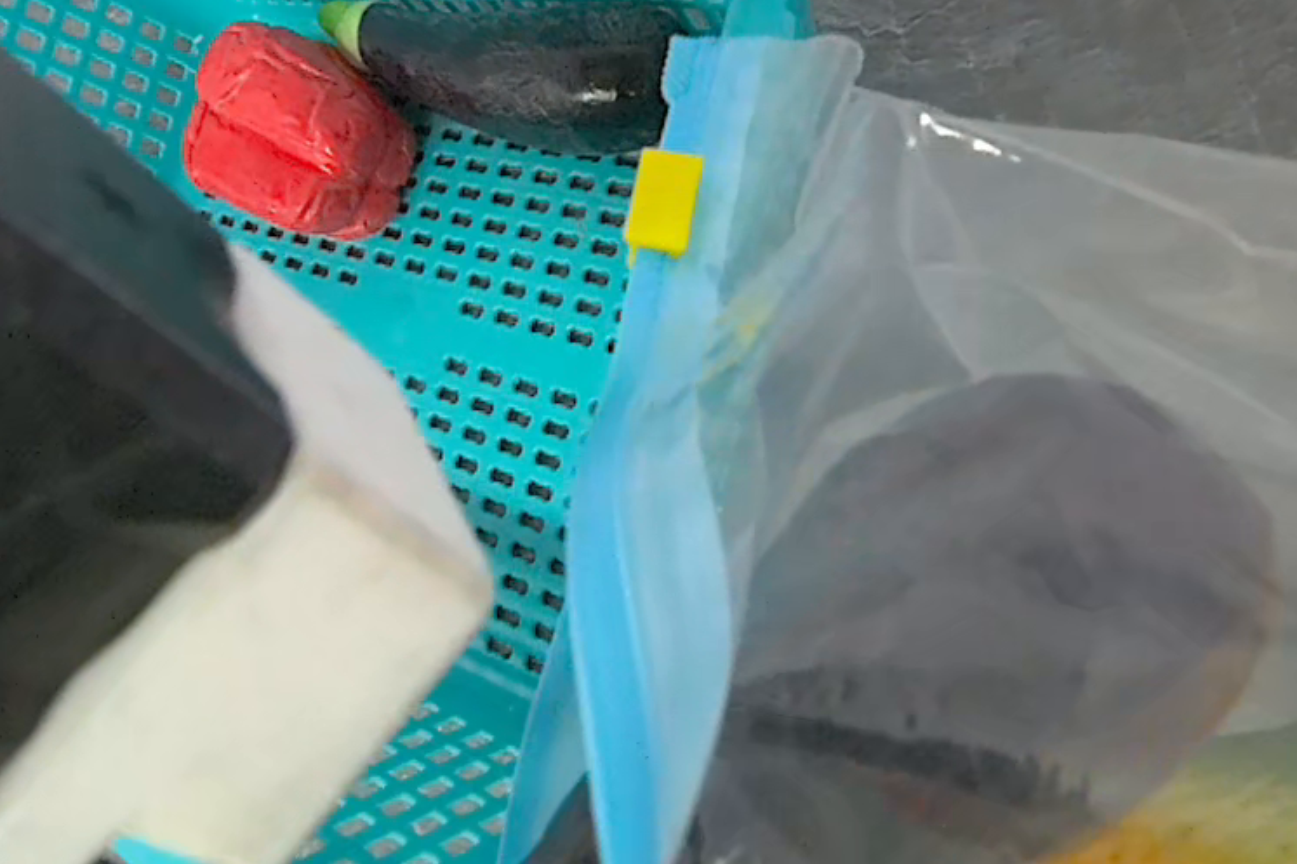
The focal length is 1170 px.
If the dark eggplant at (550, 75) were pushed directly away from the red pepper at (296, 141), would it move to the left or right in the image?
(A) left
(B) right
(B) right

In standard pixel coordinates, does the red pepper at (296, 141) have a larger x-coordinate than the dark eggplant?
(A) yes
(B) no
(B) no

